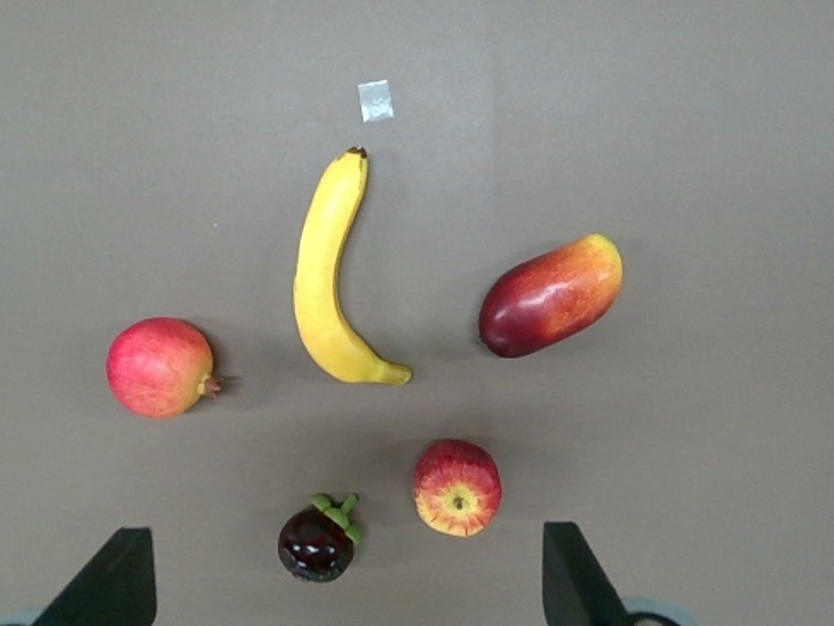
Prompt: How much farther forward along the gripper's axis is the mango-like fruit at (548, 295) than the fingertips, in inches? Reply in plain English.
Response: Depth-wise, along the approach, the mango-like fruit at (548, 295) lies in front of the fingers by 12 in.

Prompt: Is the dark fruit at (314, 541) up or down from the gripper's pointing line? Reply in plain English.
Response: In the gripper frame, the vertical direction toward the dark fruit at (314, 541) is down.

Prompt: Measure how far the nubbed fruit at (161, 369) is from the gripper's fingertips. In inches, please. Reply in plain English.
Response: Right now, the nubbed fruit at (161, 369) is 14 in from the gripper tips.

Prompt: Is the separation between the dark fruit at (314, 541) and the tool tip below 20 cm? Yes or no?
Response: no

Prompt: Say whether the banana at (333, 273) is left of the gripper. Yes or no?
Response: yes

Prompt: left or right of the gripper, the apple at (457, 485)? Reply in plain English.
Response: The side of the gripper that the apple at (457, 485) is on is the right.

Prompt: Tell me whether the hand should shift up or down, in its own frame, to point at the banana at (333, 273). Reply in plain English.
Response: For pointing at the banana at (333, 273), the required vertical shift in the gripper's frame is up.

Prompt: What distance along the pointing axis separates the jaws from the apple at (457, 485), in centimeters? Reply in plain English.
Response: Projected onto the approach axis, the distance from the fingertips to the apple at (457, 485) comes to 33 cm.

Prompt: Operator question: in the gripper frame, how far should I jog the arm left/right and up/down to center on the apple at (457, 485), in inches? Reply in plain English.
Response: In the gripper's frame, pointing the fingers straight at the apple at (457, 485) calls for a shift of 2 in right and 4 in down.

